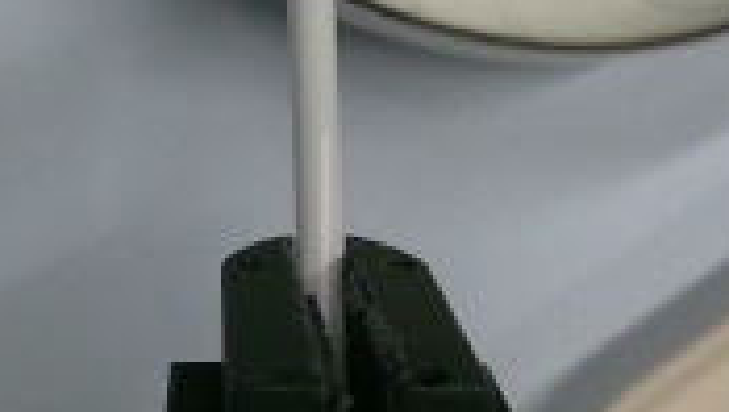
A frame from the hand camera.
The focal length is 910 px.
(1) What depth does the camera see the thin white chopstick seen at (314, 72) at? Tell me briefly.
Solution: 100 mm.
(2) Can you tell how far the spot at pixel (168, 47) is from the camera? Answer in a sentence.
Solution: It's 185 mm away.
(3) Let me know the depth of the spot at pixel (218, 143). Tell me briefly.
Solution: Looks like 181 mm.
